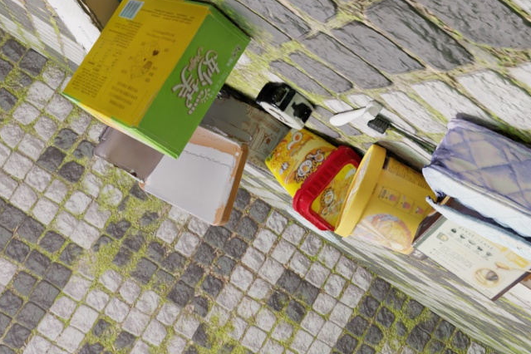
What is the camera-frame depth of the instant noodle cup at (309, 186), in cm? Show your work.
Opposite edges: (265, 159), (349, 193)
Physical span parallel to the image plane ≈ 13.0 cm
Span in the image = √((349 - 265)² + (193 - 159)²) = 91 px
Focal length ≈ 760 px
Depth = focal length × physical span / span in the image = 760 × 13.0 / 91 = 108.6 cm
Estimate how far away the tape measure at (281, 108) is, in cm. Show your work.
Opposite edges: (262, 88), (307, 121)
Physical span parallel to the image plane ≈ 7.1 cm
Span in the image = √((307 - 262)² + (121 - 88)²) = 56 px
Depth = focal length × physical span / span in the image = 760 × 7.1 / 56 = 96.4 cm
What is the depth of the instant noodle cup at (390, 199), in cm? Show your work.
Opposite edges: (377, 144), (342, 237)
Physical span parallel to the image plane ≈ 12.1 cm
Span in the image = √((377 - 342)² + (237 - 144)²) = 99 px
Depth = focal length × physical span / span in the image = 760 × 12.1 / 99 = 92.9 cm
